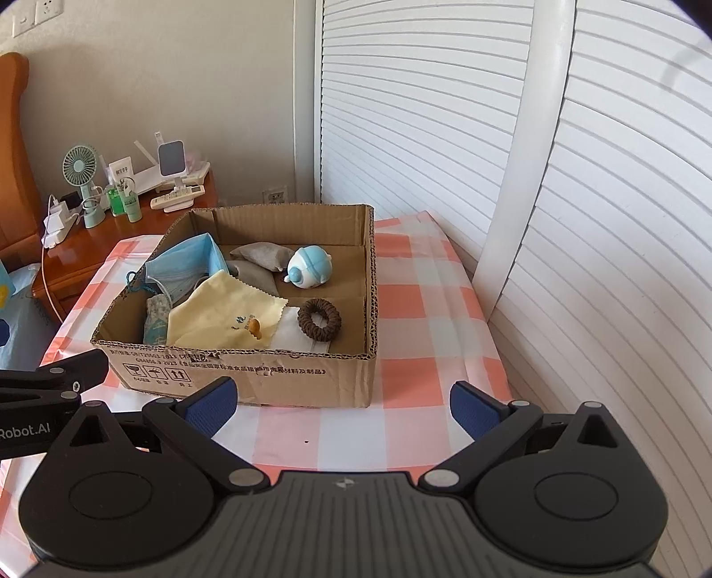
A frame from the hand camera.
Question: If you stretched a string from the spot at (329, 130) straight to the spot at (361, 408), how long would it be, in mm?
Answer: 810 mm.

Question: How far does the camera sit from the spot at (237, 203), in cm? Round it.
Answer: 104 cm.

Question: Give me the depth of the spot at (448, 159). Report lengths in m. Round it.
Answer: 0.46 m.

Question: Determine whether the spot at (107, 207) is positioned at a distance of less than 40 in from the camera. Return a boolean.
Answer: True

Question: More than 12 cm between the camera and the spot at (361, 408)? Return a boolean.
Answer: True

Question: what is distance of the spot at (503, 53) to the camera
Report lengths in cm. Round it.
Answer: 28 cm.

